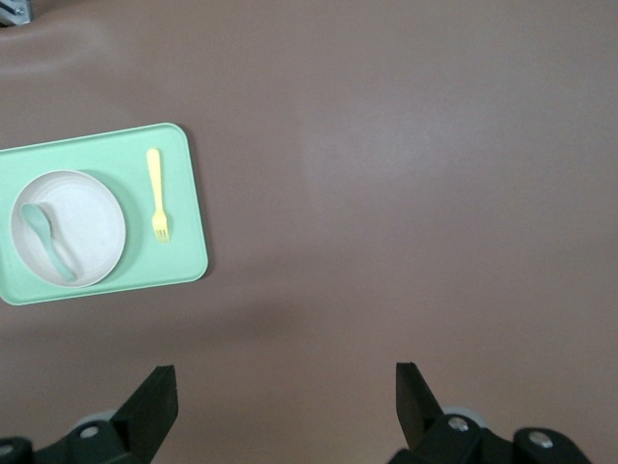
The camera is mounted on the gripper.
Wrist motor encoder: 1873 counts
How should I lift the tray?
Keep it level, gripping the rim.
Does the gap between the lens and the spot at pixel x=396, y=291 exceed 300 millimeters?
Yes
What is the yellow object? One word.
Fork
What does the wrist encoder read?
The wrist encoder reads 1873 counts.
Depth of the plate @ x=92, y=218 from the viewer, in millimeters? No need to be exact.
629 millimeters
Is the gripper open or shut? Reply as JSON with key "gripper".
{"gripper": "open"}
